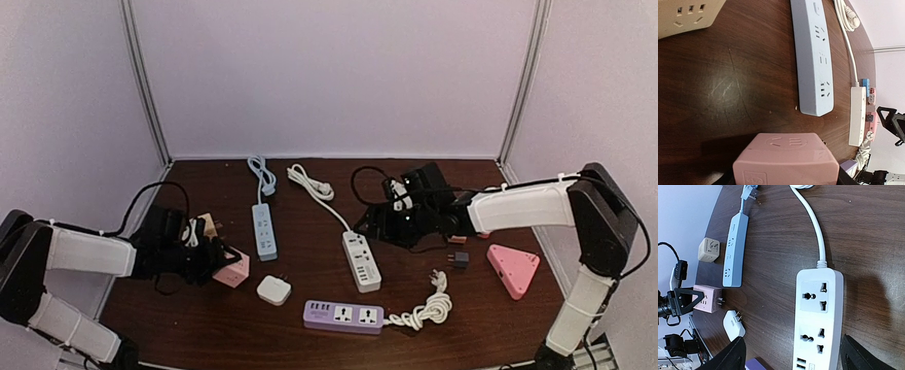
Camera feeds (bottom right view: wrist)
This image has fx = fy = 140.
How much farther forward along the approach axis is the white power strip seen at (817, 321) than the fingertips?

43 mm

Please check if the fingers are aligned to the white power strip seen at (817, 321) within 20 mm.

no

